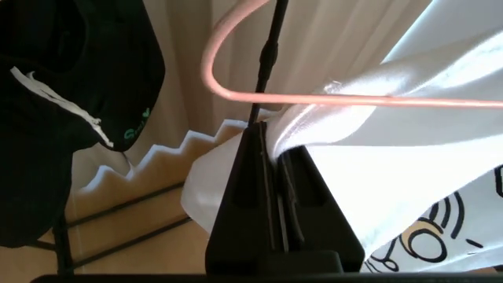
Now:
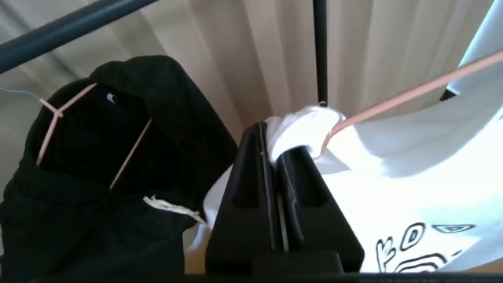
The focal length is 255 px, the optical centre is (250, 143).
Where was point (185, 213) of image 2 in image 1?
[79, 114]
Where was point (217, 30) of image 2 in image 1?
out of view
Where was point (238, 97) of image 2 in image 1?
[177, 13]
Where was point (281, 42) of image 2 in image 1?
out of view
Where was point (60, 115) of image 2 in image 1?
out of view
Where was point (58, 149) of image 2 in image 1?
out of view
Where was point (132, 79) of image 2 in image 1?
out of view
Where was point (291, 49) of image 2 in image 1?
out of view
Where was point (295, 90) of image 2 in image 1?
[242, 28]
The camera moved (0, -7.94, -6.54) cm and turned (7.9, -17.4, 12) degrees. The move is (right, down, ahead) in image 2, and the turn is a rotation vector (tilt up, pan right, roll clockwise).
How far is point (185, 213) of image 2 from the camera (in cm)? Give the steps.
Match in image 1: (79, 114)
Lens distortion: small
Corrected for the turn = (79, 114) rotated by (-7.9, 17.4, -12) degrees = (176, 175)
Disparity in y = 175 − 213 = -38 px
Pixels from centre = 175 − 143 = 32 px
Depth = (focal length × move down − pixels from centre × move ahead) ÷ disparity = (255 × (-7.94) − 32 × (-6.54)) ÷ (-38) = (-2024.7 − (-209.28)) ÷ (-38) = -1815.42 ÷ (-38) = 47.8 cm
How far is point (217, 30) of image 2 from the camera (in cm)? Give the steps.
Match in image 1: out of view, so can't triangulate
Depth ≈ 62.7 cm
